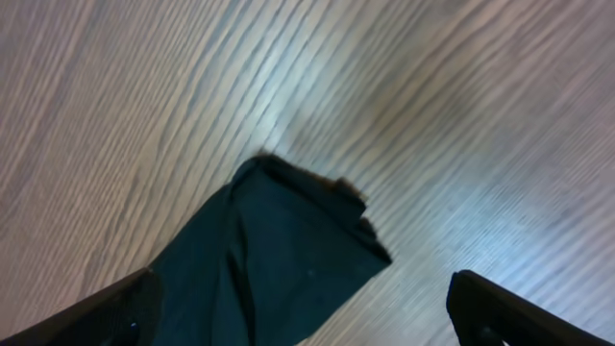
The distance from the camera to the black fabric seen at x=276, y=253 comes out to 25 centimeters.
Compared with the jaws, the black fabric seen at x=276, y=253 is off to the left.
